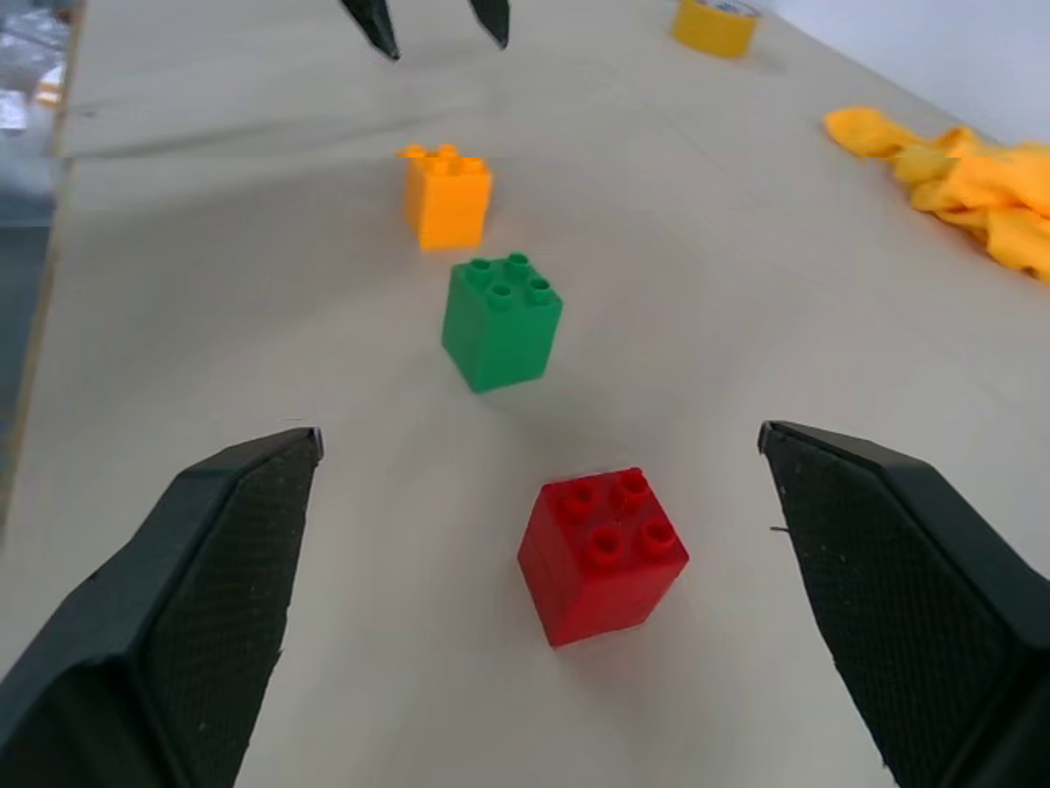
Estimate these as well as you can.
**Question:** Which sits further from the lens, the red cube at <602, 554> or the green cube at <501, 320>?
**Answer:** the green cube

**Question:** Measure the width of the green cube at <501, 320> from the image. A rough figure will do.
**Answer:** ~44 millimetres

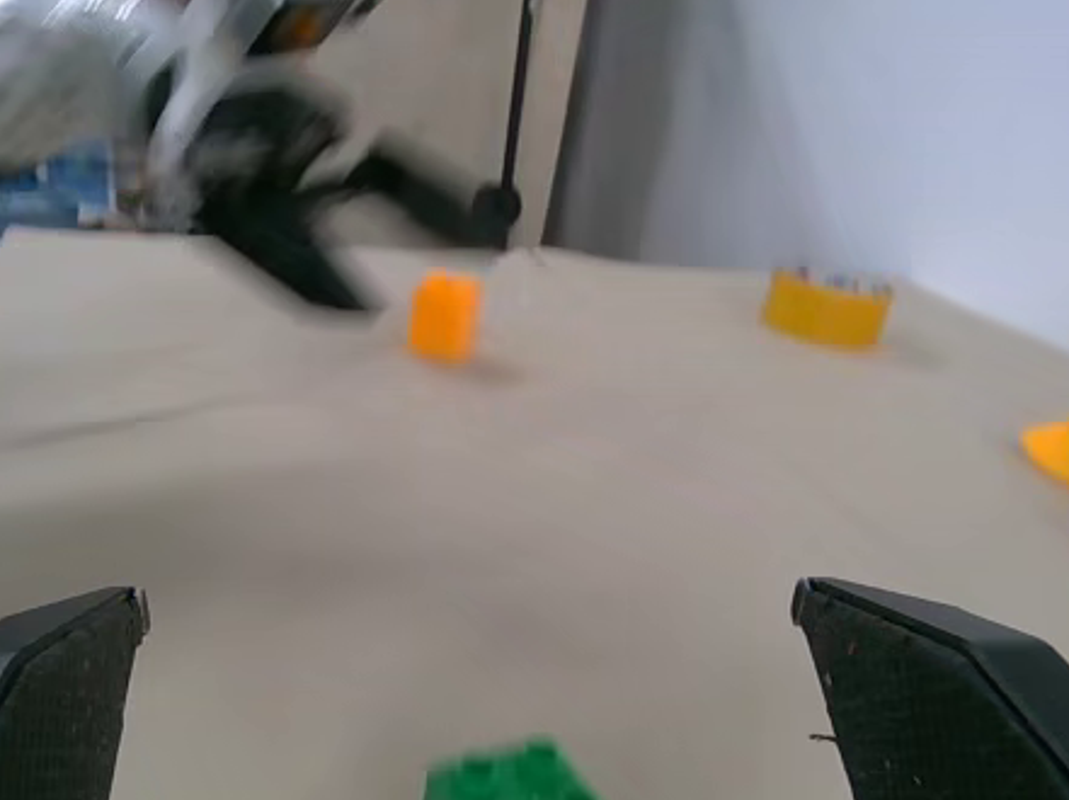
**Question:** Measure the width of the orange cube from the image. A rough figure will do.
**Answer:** ~39 millimetres

